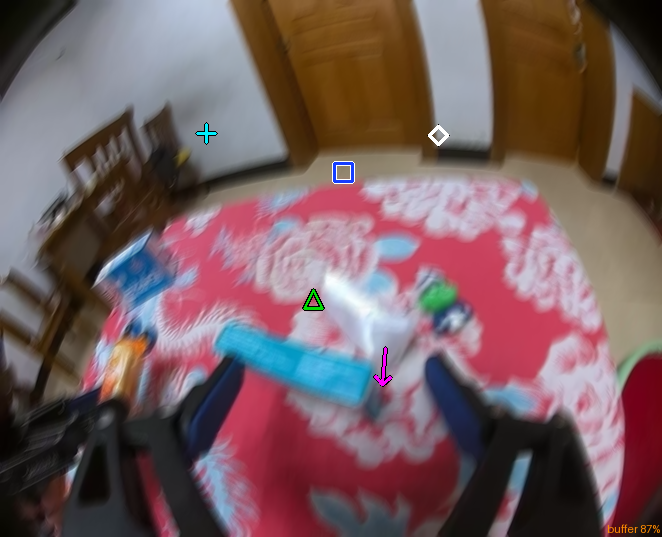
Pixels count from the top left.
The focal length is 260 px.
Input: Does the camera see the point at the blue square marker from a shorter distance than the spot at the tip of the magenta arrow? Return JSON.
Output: {"estimate": false}
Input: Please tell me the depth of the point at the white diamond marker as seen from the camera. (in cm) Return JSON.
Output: {"estimate_cm": 121.9}
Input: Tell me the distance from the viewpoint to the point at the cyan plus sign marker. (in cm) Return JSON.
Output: {"estimate_cm": 150.8}
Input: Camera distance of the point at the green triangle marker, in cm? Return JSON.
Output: {"estimate_cm": 19.7}
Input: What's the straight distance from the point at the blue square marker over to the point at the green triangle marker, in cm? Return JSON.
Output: {"estimate_cm": 149.6}
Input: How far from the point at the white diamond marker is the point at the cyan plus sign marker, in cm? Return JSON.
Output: {"estimate_cm": 164.9}
